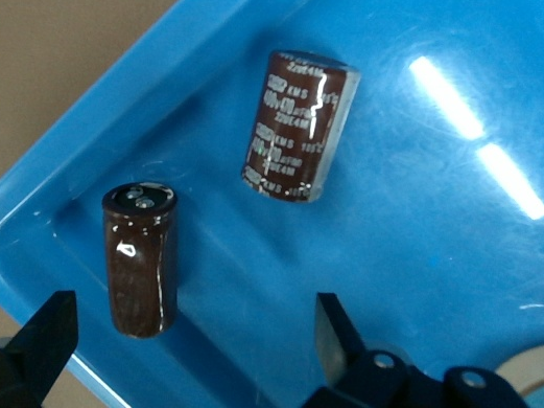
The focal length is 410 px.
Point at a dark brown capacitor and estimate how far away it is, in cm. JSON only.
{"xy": [139, 257], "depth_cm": 15.5}
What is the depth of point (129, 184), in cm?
17.1
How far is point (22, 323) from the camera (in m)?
0.182
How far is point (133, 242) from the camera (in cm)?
15.2
